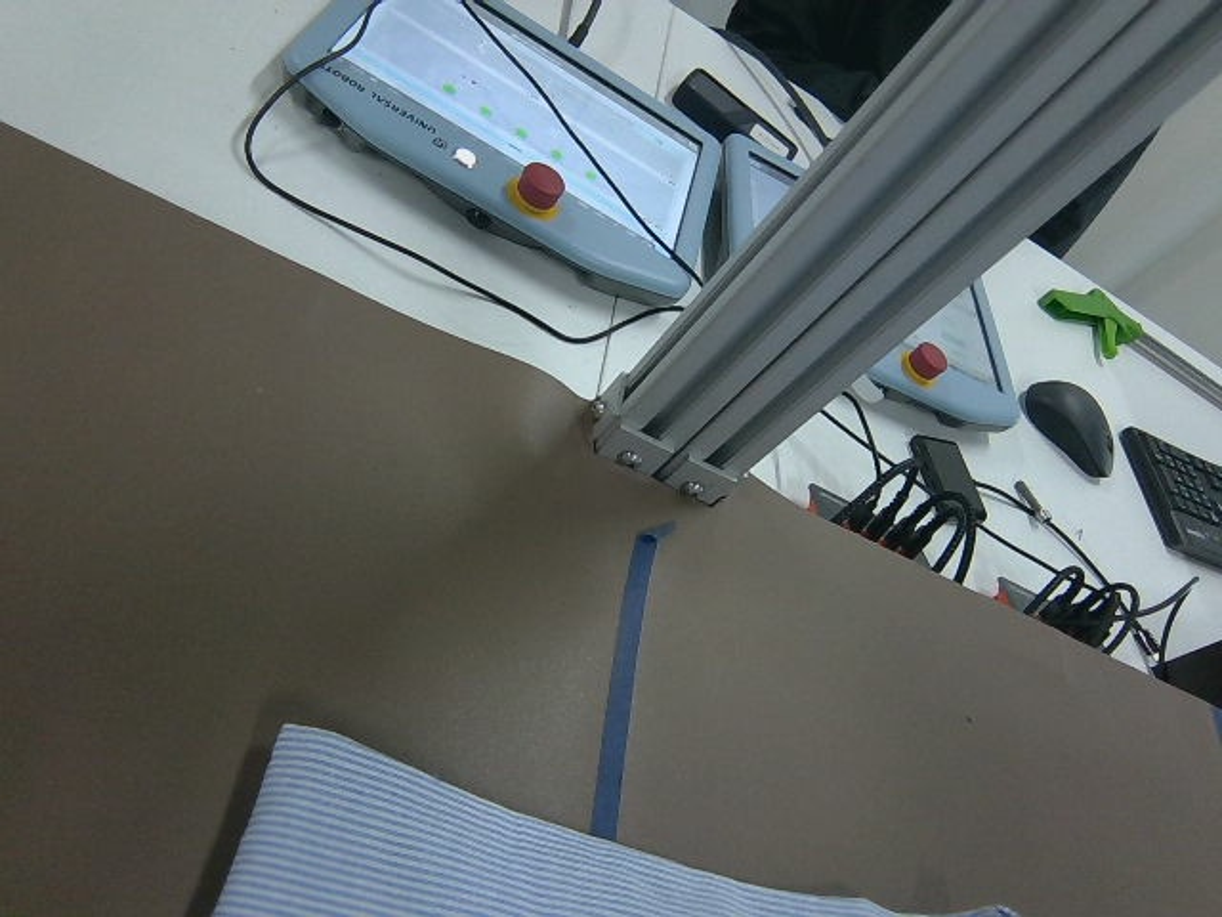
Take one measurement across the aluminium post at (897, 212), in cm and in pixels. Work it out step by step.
True size ~ 6.4 cm
Opposite edges: (836, 140), (961, 287)
Size in pixels = sqrt((961 - 836)**2 + (287 - 140)**2) = 193 px
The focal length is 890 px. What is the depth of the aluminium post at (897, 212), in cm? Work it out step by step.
Depth = focal length * true size / size in pixels = 890 * 6.4 / 193 = 29.5 cm
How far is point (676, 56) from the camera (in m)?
0.887
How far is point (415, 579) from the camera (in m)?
0.313
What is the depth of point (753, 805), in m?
0.335
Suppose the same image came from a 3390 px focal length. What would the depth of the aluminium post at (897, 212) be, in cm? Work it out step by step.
Depth = focal length * true size / size in pixels = 3390 * 6.4 / 193 = 112.4 cm
